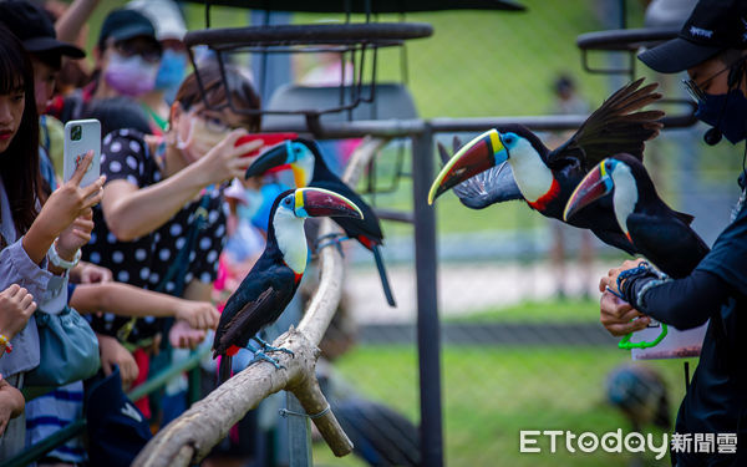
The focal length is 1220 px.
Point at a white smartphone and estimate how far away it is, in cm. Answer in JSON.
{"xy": [80, 147], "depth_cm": 255.9}
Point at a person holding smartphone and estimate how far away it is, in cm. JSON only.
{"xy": [171, 203], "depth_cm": 288.0}
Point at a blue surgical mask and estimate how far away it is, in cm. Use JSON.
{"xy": [171, 71], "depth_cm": 382.4}
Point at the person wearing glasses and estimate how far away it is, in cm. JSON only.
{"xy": [117, 65], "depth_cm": 354.6}
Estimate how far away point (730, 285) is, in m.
2.29
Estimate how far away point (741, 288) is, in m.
2.28
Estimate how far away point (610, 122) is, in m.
2.51
